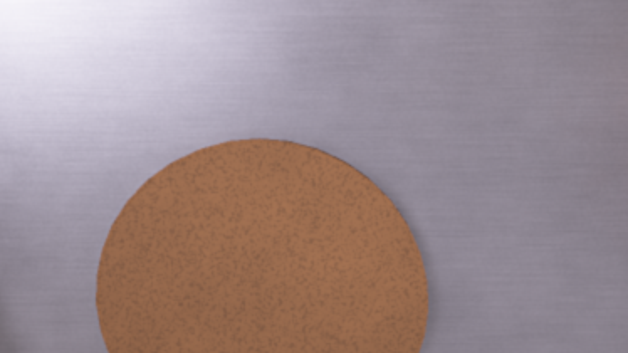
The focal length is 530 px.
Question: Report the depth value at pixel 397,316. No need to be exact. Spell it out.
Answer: one hundred fifty-eight millimetres

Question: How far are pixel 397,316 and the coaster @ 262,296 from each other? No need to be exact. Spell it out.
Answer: forty-one millimetres

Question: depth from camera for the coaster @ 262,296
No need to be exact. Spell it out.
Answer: one hundred fifty-nine millimetres

